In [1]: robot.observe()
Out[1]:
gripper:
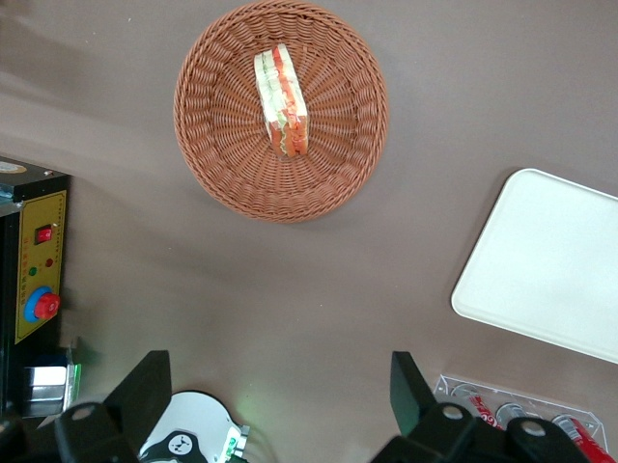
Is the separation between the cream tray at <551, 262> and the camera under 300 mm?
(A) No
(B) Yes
(A) No
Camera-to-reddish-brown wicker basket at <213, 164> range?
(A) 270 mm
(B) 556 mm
(B) 556 mm
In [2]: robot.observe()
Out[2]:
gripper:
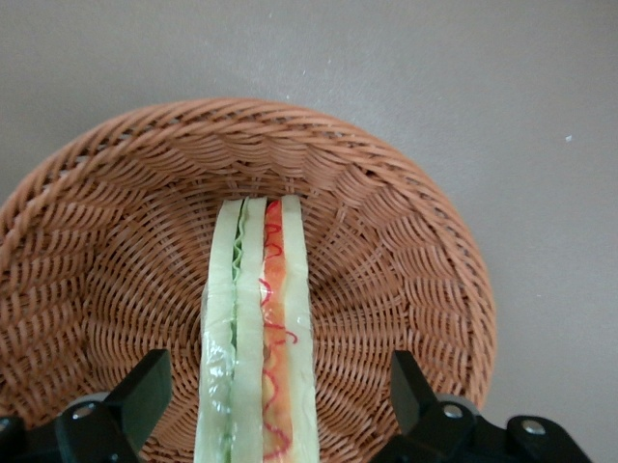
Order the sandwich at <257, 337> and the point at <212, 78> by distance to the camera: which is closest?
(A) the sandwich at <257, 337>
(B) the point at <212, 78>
(A) the sandwich at <257, 337>
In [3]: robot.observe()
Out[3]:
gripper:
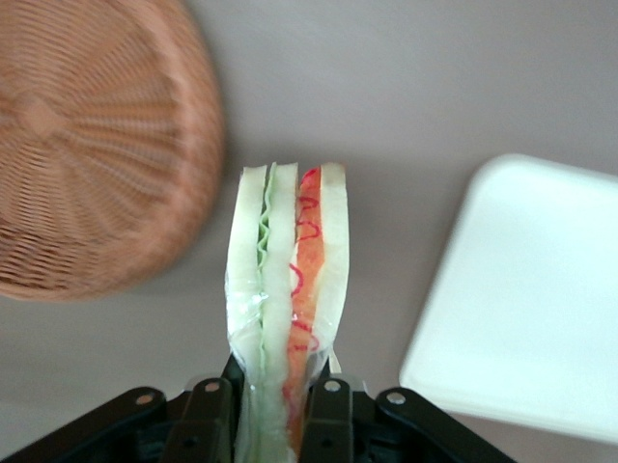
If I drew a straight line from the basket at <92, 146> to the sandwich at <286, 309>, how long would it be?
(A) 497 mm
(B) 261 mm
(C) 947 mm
(B) 261 mm
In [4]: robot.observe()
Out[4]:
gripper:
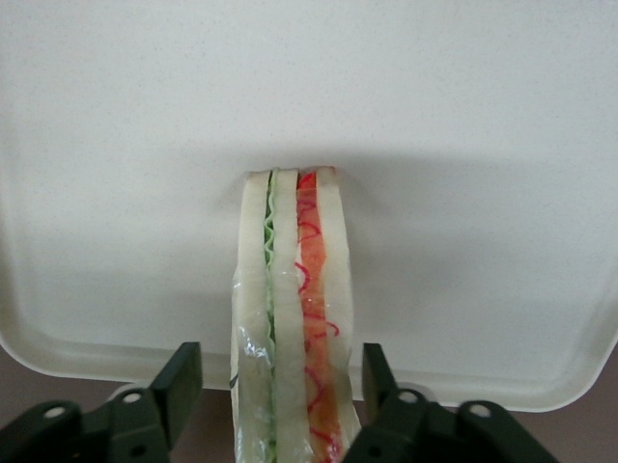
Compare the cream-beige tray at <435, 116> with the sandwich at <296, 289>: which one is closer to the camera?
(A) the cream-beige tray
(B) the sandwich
(B) the sandwich
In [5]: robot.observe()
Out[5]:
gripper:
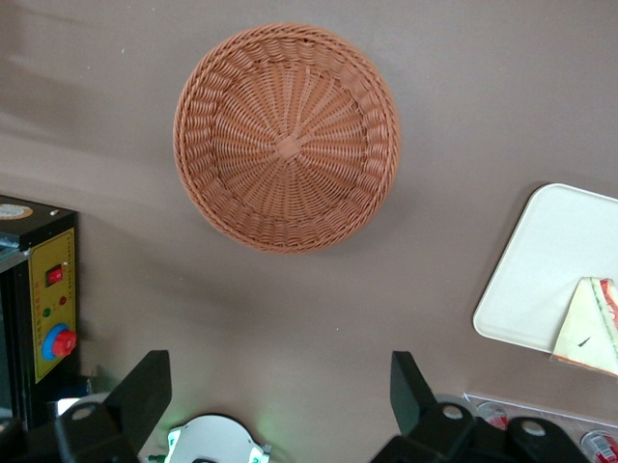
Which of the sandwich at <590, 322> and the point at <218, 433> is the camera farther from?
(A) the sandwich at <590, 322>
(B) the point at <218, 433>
(B) the point at <218, 433>
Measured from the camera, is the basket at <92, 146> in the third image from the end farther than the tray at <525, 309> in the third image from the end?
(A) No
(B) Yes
(A) No
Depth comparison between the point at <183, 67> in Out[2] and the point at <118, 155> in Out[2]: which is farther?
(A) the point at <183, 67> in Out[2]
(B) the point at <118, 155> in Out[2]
(A) the point at <183, 67> in Out[2]
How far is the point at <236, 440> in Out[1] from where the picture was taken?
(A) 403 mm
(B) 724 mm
(B) 724 mm
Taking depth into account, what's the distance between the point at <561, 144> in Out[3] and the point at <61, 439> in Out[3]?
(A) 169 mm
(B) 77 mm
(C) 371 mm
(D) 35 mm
(C) 371 mm
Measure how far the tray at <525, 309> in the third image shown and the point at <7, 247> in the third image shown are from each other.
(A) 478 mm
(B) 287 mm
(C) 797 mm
(A) 478 mm
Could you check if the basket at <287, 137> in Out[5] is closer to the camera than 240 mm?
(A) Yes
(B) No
(B) No
